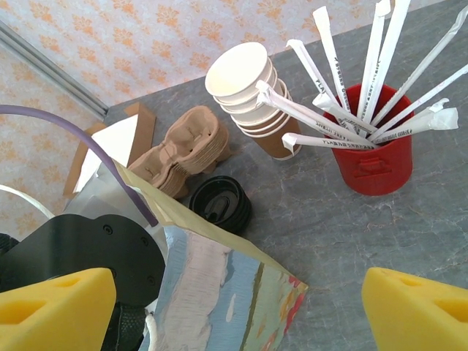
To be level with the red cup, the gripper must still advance 22 cm.
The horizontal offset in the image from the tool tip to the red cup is 16 cm to the right.
